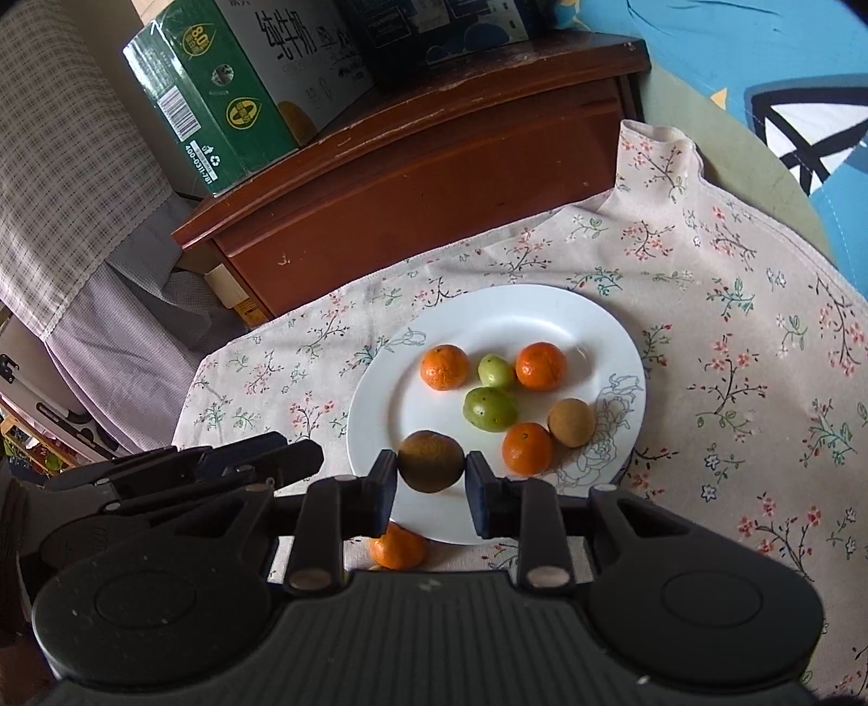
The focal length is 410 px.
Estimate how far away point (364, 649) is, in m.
0.042
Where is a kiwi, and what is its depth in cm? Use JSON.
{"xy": [429, 456], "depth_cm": 13.9}
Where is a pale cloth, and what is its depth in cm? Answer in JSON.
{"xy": [746, 329], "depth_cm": 21.8}
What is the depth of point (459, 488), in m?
0.232
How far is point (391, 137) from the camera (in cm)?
29.6
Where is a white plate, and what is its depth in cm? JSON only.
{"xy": [495, 320], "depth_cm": 31.3}
